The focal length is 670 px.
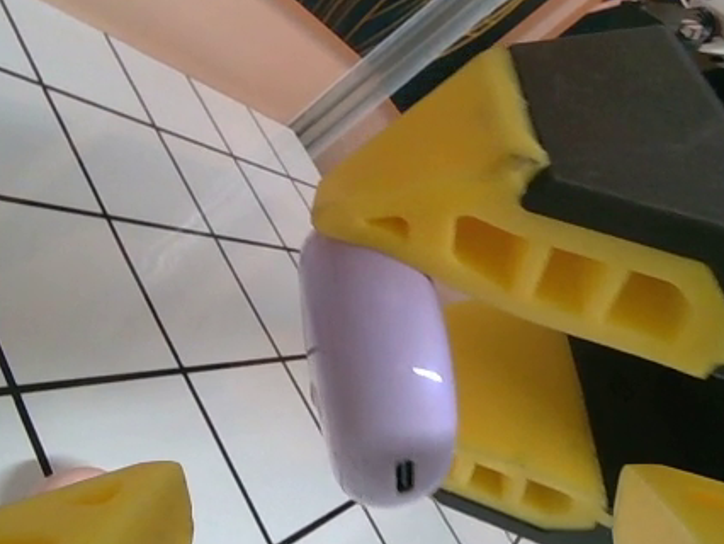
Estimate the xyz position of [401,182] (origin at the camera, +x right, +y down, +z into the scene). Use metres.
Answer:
(0.006, -0.013, 0.096)

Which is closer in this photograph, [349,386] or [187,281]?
[349,386]

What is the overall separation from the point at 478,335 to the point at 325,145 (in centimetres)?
72.6

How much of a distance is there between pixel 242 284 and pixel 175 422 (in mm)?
151

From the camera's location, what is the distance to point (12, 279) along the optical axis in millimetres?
297

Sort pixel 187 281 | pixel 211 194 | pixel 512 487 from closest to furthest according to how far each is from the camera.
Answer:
pixel 512 487 → pixel 187 281 → pixel 211 194

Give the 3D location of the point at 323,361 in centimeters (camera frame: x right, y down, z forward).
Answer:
(-0.6, 1.3, 10.0)

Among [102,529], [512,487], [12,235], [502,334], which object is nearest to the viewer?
[102,529]

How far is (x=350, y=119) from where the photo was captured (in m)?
0.839

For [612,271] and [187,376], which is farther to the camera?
[187,376]

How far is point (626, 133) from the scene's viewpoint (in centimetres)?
9.1

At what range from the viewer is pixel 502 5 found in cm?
77.8

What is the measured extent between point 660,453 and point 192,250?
34.9 centimetres

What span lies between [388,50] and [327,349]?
76.1 centimetres

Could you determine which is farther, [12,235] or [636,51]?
[12,235]

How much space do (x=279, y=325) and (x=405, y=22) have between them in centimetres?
47.5

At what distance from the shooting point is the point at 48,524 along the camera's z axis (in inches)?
2.99

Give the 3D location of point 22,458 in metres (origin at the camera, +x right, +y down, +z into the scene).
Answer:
(-0.122, 0.067, 0.249)

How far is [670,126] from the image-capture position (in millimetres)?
92

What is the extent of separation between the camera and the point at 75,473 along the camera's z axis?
255mm

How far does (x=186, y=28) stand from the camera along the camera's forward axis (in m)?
0.613

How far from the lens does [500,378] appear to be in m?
0.146

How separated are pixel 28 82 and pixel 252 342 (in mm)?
204
